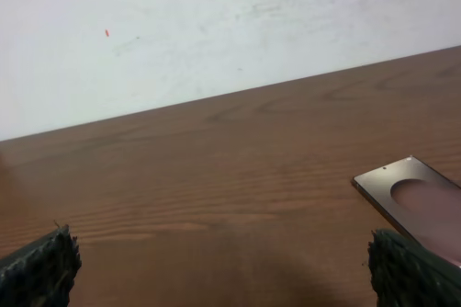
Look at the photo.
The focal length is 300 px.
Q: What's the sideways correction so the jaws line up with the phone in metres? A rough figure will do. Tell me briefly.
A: Estimate: 0.20 metres right.
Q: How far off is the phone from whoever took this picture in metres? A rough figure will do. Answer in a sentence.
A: I'd say 0.27 metres.
